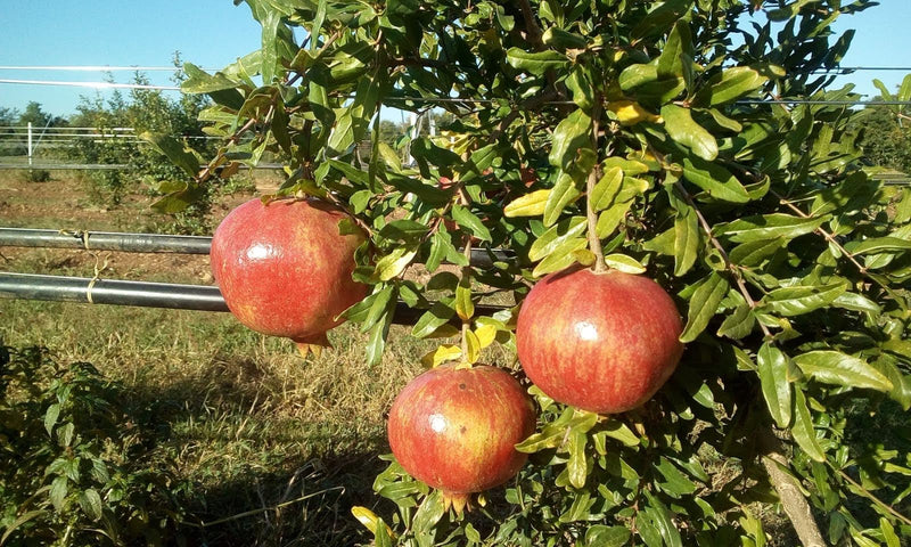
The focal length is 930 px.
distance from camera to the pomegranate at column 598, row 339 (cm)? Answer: Looks like 47.5 cm.
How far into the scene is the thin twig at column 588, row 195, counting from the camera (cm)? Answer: I'd say 51.0 cm.
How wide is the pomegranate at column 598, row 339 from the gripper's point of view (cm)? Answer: Around 8.8 cm across.
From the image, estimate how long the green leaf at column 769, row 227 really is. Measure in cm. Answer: It measures roughly 6.4 cm.
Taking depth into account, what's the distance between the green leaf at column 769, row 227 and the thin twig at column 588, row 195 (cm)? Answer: 11.0 cm or so.
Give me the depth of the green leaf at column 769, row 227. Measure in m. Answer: Around 0.530 m.
